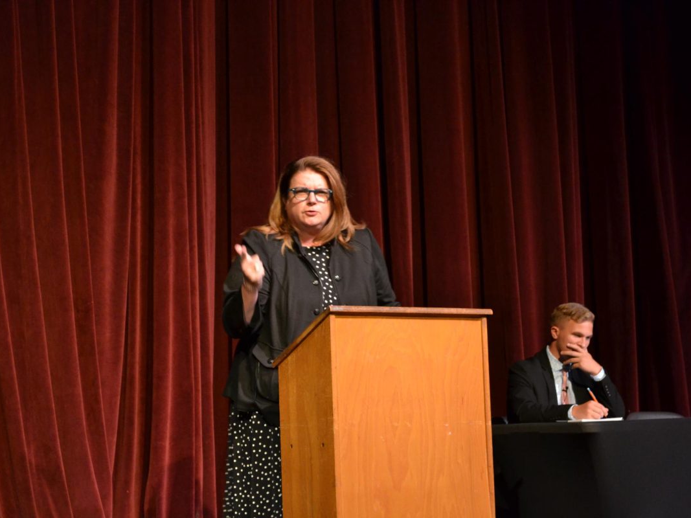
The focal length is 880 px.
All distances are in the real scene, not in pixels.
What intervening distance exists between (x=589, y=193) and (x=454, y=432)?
3.17 m

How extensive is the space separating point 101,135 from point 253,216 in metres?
0.73

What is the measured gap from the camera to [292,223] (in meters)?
2.71

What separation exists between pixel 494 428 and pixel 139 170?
179 centimetres

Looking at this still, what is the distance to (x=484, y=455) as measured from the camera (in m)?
1.93

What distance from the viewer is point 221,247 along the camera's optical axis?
3.93 metres

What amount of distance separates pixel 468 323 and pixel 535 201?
8.91 feet

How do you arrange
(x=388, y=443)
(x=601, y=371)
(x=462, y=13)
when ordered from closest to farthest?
(x=388, y=443), (x=601, y=371), (x=462, y=13)

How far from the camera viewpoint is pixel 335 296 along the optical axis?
254 centimetres

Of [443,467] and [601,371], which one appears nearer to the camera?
[443,467]

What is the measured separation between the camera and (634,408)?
453cm

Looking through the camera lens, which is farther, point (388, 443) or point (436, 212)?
point (436, 212)

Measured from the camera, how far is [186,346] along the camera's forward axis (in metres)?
3.58

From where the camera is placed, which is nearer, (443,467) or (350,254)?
(443,467)

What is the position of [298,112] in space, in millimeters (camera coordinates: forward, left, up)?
(3965, 214, 663)

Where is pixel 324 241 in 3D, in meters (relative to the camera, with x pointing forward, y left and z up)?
(2.65, 0.06, 0.05)

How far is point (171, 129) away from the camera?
12.0 feet

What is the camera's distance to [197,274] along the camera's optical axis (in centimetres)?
364

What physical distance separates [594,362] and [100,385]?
2.05m

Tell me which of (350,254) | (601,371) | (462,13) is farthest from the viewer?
(462,13)

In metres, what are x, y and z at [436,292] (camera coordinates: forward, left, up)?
(4.19, -0.43, -0.16)

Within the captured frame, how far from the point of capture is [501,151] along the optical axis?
14.4ft

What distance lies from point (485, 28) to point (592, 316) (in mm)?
1623
